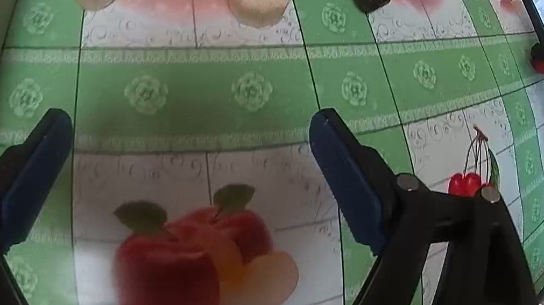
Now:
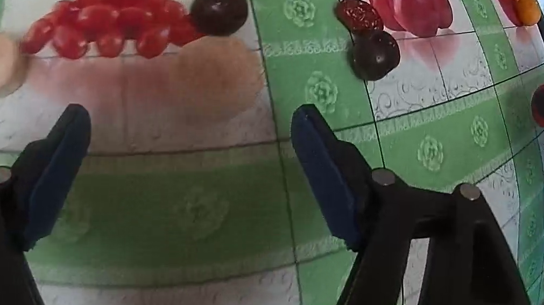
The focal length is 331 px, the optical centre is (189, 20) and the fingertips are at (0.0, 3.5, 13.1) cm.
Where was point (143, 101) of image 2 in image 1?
[207, 14]
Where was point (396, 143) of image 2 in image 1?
[395, 61]
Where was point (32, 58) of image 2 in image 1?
out of view
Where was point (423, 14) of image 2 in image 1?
out of view
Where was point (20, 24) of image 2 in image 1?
out of view
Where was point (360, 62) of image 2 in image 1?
out of view
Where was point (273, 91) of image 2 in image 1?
[299, 12]
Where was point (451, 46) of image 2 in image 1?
[437, 1]
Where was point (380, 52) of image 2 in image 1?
out of view
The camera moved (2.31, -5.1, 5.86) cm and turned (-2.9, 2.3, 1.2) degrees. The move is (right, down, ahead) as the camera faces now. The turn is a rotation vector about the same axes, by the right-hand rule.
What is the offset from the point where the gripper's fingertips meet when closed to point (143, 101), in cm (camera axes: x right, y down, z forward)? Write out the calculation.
Same point in image 1: (207, 14)
Lens distortion: small
With the camera's turn undone = (207, 14) rotated by (2.9, -2.3, -1.2) degrees = (193, -3)
Shift in y = -3 - 101 = -104 px
Pixels from centre = -3 - 20 = -23 px
Depth = (focal length × move down - pixels from centre × move ahead) / shift = (331 × (-5.1) - (-23) × 5.86) / (-104) = (-1688.1 - (-134.78)) / (-104) = -1553.32 / (-104) = 14.9 cm
Right of the camera = (x - centre x) × depth / focal length = (143 - 189) × 14.9 / 331 = -2.1 cm
Down from the camera = (y - centre y) × depth / focal length = (101 - 20) × 14.9 / 331 = 3.6 cm
Offset = (right, down, depth) - fingertips = (-2.1, 3.6, 14.9) - (0.0, 3.5, 13.1) = (-2.1, 0.1, 1.8) cm
Would the fingertips close on that exact spot? no
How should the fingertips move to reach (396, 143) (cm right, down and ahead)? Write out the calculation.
Same point in image 1: (395, 61)
Lens distortion: too large to triangulate
Depth ≈ 14.3 cm
Right of the camera ≈ 11.1 cm
Down from the camera ≈ 6.6 cm
Offset = (right, down, depth) - fingertips = (11.1, 6.6, 14.3) - (0.0, 3.5, 13.1) = (11.1, 3.1, 1.2) cm
Would the fingertips close on that exact spot? no
